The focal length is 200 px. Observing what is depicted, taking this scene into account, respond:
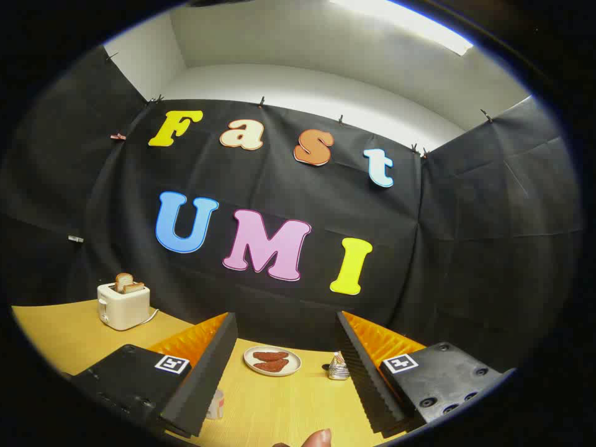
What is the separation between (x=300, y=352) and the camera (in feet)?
2.157

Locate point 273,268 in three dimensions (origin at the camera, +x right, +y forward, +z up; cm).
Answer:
(-10.5, 85.4, -22.2)

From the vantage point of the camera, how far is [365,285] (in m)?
0.891

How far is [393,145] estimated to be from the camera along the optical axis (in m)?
1.095

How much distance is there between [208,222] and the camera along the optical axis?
85.8cm

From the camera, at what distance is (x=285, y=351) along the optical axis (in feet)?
2.017

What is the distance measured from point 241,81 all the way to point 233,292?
1640 mm

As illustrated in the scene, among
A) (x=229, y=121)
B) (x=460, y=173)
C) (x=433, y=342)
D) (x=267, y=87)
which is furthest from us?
(x=267, y=87)

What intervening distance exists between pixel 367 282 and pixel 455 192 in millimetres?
707

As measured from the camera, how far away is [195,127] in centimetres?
94.8

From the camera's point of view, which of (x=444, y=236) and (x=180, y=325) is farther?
(x=444, y=236)

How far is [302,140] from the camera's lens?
3.302ft

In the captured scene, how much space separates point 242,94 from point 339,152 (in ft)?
2.784

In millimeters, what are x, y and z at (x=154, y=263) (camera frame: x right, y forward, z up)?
(-685, 784, -214)

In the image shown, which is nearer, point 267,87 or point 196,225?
point 196,225

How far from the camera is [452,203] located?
81.6 cm

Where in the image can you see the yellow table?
(272, 410)

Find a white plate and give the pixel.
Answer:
(272, 361)

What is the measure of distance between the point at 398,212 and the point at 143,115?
6.025ft

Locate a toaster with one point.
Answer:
(122, 304)
